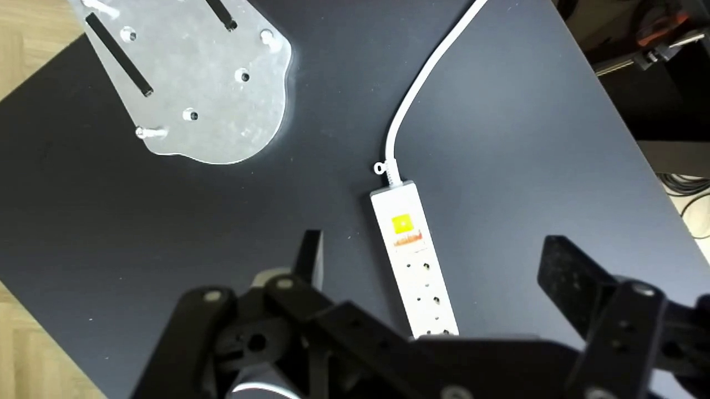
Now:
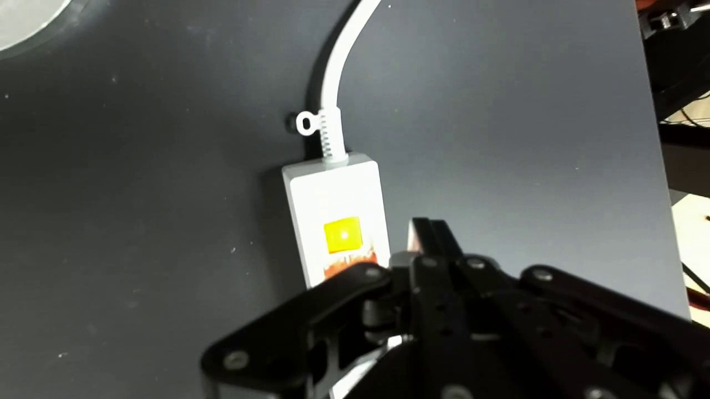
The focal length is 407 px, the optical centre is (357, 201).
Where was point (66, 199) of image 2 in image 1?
[274, 215]
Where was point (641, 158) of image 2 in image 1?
[623, 162]
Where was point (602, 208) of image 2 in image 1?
[596, 200]
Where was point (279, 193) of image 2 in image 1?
[369, 205]
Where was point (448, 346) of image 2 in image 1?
on the gripper
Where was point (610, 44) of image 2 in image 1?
[574, 92]
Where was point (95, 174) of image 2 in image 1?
[285, 203]
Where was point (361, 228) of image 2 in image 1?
[411, 219]
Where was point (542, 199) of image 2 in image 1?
[542, 197]
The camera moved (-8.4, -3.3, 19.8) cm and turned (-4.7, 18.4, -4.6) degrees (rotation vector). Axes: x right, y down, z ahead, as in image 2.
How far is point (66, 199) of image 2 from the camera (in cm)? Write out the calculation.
In image 1: (274, 215)
Lens distortion: small
With the camera's turn undone = (274, 215) rotated by (4.7, -18.4, 4.6) degrees = (123, 168)
Parallax in x = 123 - 66 = 57 px
Pixels from centre = 123 - 357 = -234 px
Depth = (focal length * move right - pixels from centre * move ahead) / parallax = (407 * (-8.4) - (-234) * 19.8) / 57 = (-3418.8 - (-4633.2)) / 57 = 1214.4 / 57 = 21.3 cm
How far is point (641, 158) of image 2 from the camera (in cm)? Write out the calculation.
In image 1: (623, 162)
Lens distortion: small
With the camera's turn undone = (623, 162) rotated by (4.7, -18.4, 4.6) degrees = (469, 149)
Parallax in x = 469 - 641 = -172 px
Pixels from centre = 469 - 357 = 112 px
Depth = (focal length * move right - pixels from centre * move ahead) / parallax = (407 * (-8.4) - 112 * 19.8) / (-172) = (-3418.8 - 2217.6) / (-172) = -5636.4 / (-172) = 32.8 cm
